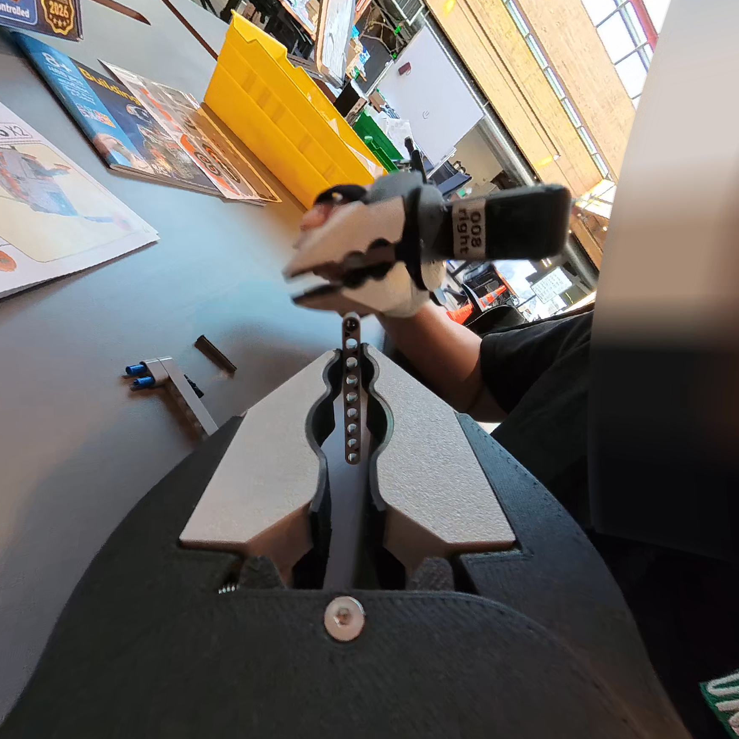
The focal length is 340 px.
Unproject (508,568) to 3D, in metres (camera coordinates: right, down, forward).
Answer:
(0.024, 0.035, 0.060)

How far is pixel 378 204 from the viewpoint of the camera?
0.659ft

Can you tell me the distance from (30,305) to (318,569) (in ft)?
0.651

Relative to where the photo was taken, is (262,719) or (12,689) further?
(12,689)

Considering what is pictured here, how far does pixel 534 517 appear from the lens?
0.068 metres

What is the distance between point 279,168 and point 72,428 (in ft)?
1.557

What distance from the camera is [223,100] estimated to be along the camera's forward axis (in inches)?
18.02

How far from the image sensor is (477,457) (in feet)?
0.271

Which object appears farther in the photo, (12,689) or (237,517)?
(12,689)

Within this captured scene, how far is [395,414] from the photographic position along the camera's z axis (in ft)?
0.313

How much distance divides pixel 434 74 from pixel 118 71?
12.598 feet

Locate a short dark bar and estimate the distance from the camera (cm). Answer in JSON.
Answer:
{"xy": [215, 354], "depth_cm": 22.0}

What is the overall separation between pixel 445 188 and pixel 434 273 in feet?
8.083

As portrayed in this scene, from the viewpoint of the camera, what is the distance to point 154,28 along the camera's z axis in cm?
47.9

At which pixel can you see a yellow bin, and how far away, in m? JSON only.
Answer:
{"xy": [282, 119], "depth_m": 0.461}

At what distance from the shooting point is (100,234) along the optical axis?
20.8 cm

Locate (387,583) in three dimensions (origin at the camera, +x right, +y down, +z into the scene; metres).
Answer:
(0.011, 0.127, 0.198)

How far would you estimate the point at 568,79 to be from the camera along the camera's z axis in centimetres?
507.9

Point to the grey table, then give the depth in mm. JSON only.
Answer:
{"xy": [80, 436], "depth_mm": 141}

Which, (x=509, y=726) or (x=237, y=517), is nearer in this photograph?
(x=509, y=726)

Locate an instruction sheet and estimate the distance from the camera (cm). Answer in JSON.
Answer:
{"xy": [14, 194], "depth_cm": 18.0}
